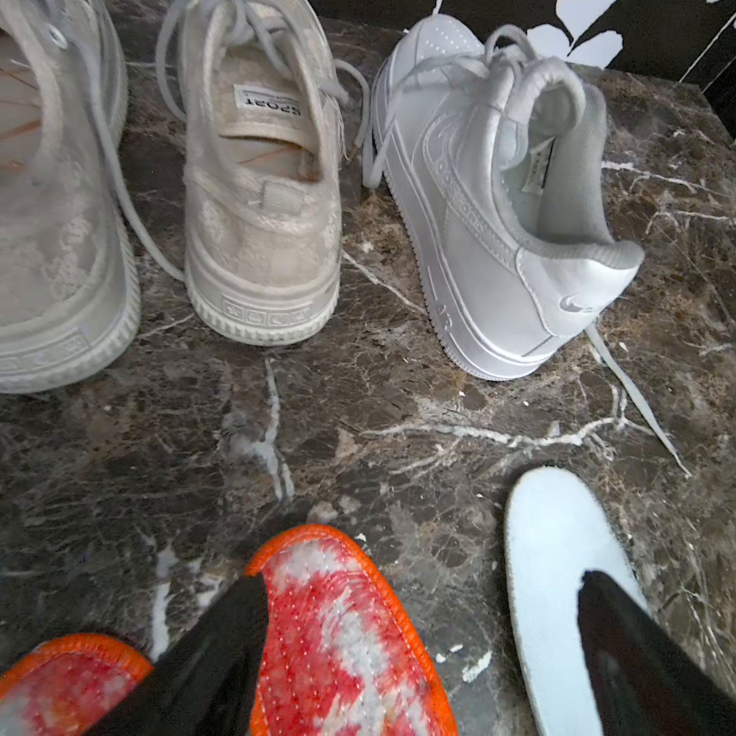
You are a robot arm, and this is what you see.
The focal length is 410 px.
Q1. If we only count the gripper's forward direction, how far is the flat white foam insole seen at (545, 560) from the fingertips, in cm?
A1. 9.0 cm more.

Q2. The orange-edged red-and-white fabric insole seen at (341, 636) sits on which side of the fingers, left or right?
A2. Left, that's it.

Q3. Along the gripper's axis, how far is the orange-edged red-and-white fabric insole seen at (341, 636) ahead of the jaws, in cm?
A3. Still 4.8 cm.

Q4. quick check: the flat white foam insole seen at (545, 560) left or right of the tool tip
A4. Easy: right.

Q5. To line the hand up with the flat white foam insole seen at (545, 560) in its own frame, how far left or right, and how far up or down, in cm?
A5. The gripper should go 7.0 cm right and 10.4 cm down.

